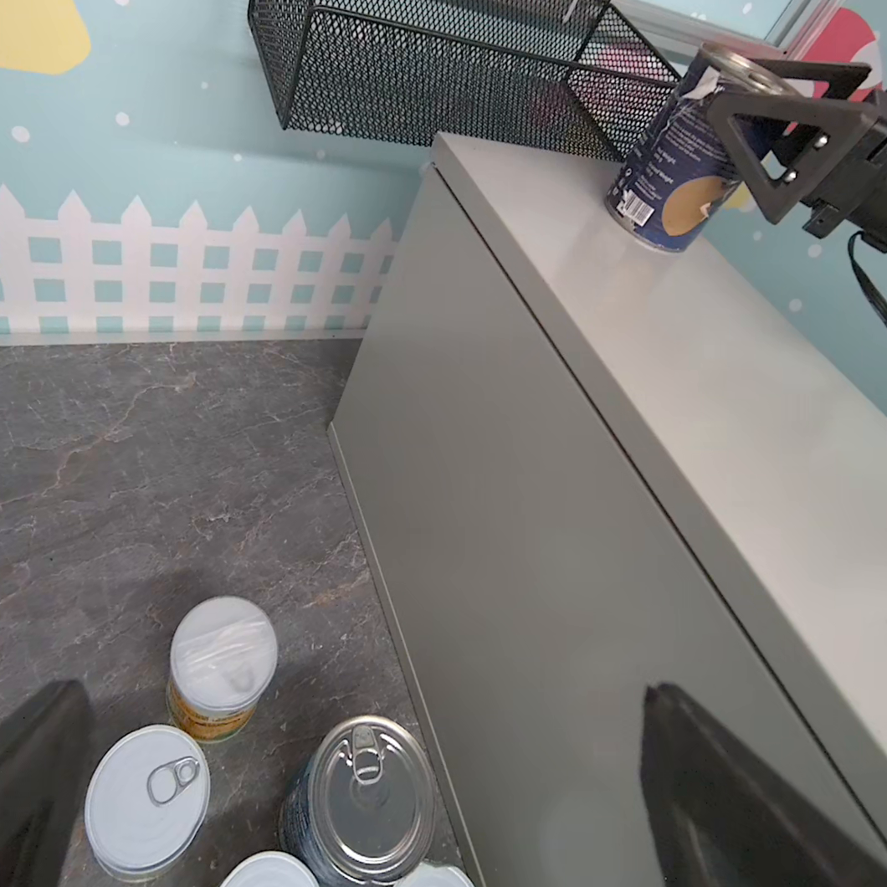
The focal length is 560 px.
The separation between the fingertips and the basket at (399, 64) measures 41.0 cm.
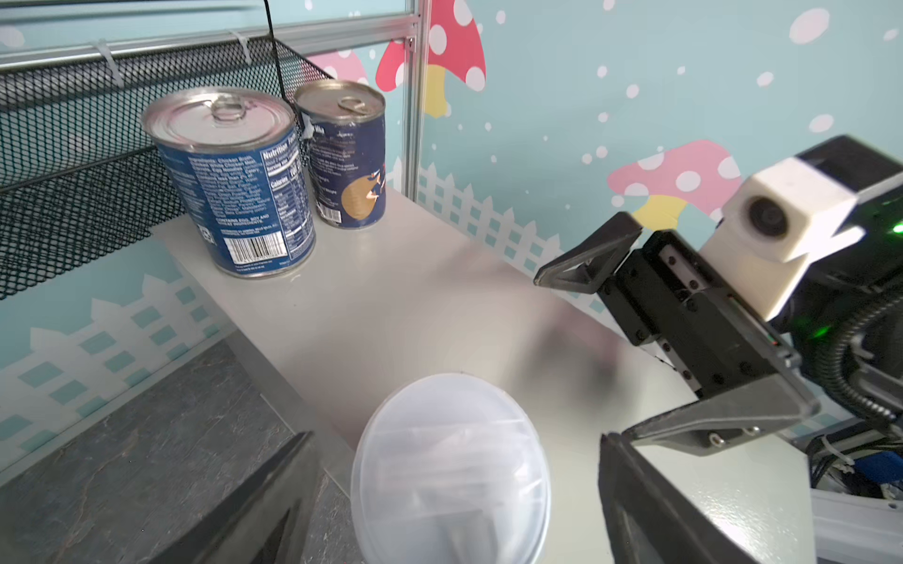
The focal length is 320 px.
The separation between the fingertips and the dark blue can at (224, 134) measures 22.3 cm.
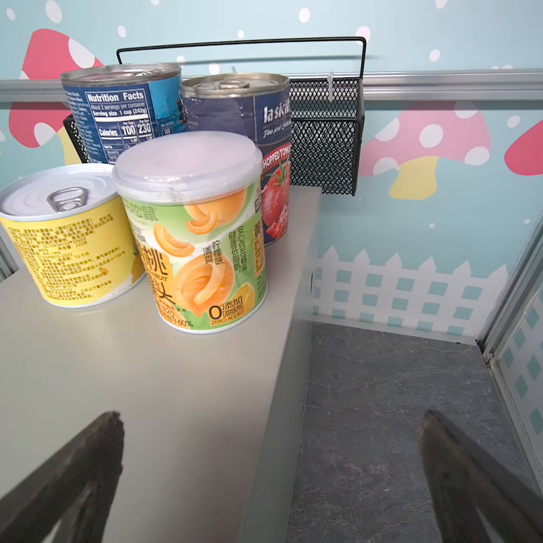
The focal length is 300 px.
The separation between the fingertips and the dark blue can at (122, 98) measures 20.9 cm.
